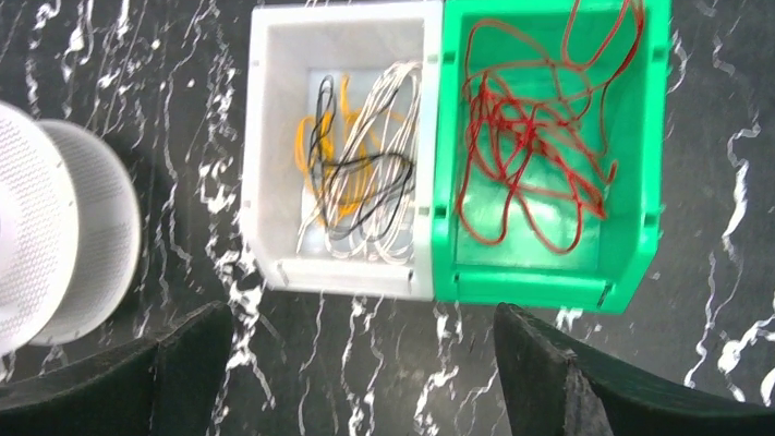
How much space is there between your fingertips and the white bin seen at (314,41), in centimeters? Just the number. 22.6
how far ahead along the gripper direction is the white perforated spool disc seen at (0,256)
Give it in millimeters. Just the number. 146
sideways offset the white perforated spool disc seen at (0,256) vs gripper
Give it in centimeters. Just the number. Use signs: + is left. 27.7
